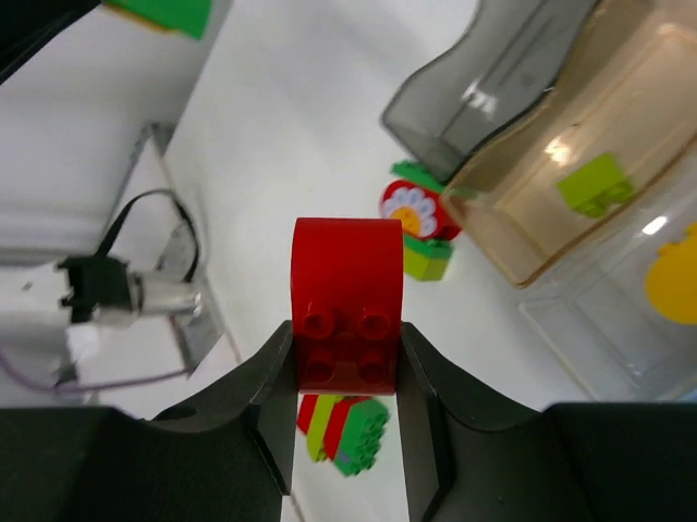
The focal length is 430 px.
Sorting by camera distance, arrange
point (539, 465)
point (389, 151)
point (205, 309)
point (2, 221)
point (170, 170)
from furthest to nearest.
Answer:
point (2, 221)
point (170, 170)
point (205, 309)
point (389, 151)
point (539, 465)

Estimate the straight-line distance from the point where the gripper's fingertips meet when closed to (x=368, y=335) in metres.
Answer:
0.031

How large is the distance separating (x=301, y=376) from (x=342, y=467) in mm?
294

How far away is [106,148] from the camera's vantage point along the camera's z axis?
0.772 metres

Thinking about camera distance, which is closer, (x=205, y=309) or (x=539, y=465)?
(x=539, y=465)

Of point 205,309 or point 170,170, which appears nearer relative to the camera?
point 205,309

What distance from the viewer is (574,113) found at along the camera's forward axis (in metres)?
0.280

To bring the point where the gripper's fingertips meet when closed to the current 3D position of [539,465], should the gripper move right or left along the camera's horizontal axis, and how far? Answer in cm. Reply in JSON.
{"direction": "right", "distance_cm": 2.1}

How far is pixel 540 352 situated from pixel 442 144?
17.5 centimetres

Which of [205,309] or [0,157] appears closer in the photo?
[205,309]

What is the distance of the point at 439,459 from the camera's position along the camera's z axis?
7.1 centimetres

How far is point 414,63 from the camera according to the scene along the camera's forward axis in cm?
36.8

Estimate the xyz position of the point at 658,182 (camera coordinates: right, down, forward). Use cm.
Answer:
(15.6, -4.3, 21.8)

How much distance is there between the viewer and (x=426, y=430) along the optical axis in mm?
82

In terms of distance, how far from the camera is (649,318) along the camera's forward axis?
9.93 inches

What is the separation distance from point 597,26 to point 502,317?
18.8 cm

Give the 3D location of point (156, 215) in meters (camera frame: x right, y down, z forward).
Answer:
(-0.327, -0.083, 0.698)

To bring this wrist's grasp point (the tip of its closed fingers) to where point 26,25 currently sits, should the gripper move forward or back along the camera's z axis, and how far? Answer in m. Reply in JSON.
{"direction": "forward", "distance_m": 0.030}

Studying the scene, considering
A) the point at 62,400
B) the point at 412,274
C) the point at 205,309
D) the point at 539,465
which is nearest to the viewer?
the point at 539,465

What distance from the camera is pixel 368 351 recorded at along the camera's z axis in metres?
0.125

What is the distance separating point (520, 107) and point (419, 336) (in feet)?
0.816

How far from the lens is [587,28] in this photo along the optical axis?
222 mm

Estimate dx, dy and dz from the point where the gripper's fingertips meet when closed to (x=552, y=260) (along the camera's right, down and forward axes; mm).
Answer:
(108, -25, 80)

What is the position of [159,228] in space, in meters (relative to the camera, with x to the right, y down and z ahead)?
(-0.317, -0.060, 0.687)

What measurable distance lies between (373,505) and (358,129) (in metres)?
0.355

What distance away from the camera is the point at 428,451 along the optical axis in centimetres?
8.0

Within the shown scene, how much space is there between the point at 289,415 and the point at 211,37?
746mm
